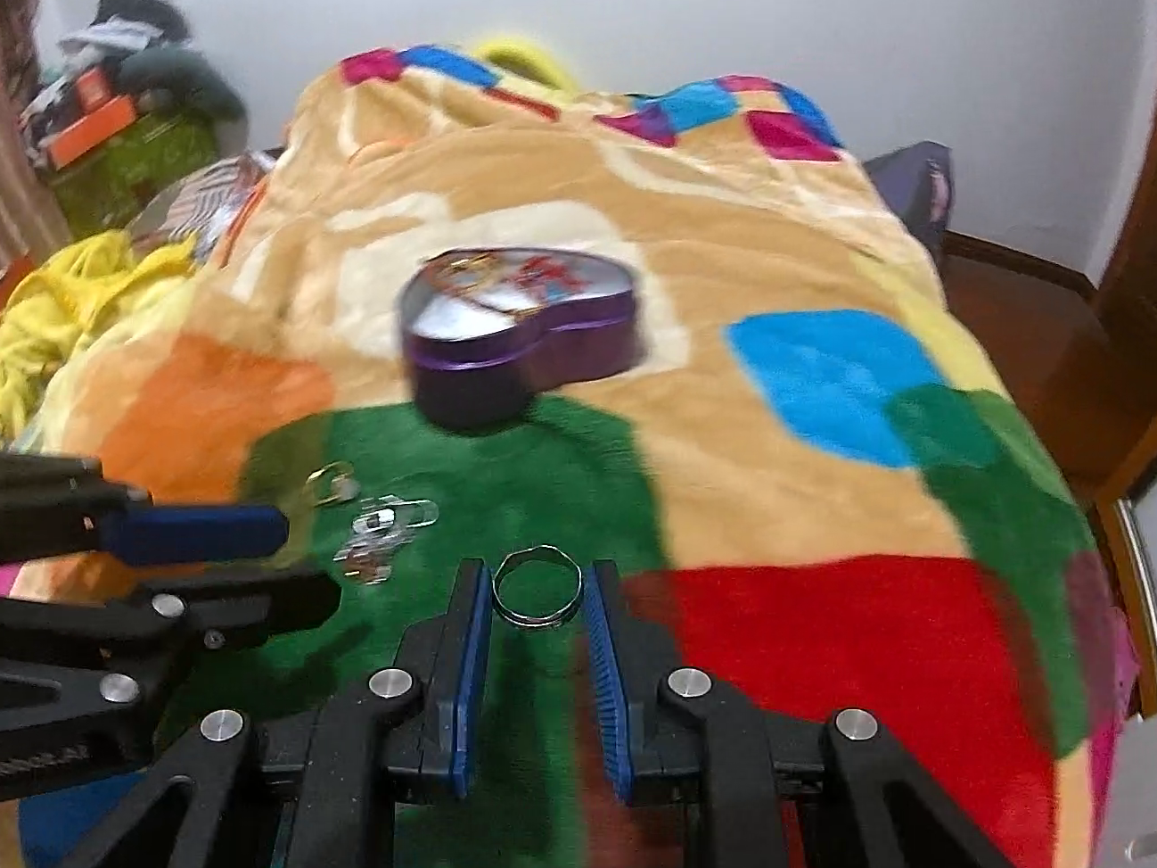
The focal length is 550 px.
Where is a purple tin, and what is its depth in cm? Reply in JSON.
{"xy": [494, 326], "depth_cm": 18.8}
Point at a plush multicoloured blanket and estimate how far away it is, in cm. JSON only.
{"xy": [816, 483], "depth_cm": 16.1}
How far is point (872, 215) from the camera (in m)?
0.471
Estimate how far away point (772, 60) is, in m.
1.074
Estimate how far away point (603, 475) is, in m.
0.177
